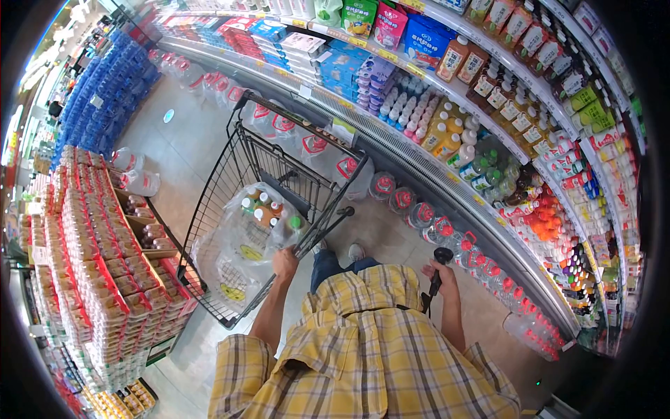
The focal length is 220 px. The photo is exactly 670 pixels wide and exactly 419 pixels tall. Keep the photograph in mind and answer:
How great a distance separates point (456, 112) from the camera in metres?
0.894

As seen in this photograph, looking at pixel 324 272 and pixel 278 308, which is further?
pixel 324 272

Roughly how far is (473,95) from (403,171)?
60.5 cm

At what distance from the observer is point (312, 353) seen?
0.257 meters

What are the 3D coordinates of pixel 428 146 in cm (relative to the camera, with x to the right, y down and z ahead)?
(51.6, -29.3, 99.5)

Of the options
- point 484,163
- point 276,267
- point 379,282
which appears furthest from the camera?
point 484,163

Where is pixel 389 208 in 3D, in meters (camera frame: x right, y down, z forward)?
(0.393, 0.032, 1.325)

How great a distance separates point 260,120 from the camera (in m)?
1.206

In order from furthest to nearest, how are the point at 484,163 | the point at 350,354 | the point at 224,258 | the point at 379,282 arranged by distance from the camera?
the point at 224,258 > the point at 484,163 > the point at 379,282 > the point at 350,354

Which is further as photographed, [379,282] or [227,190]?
[227,190]

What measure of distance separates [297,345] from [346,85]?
1110 mm

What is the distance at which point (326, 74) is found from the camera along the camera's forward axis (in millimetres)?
992

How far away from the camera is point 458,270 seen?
1262 millimetres

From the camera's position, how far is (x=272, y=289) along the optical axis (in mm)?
539

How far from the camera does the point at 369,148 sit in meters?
1.191

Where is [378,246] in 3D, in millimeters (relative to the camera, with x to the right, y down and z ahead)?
(336, 286, 1380)

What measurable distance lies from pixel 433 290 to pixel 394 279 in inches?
5.21

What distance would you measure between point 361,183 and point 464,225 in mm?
681

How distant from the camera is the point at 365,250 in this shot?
136.8 centimetres

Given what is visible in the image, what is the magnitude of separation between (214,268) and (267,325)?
679 millimetres

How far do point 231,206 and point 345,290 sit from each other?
2.008ft

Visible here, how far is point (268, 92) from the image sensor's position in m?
1.263
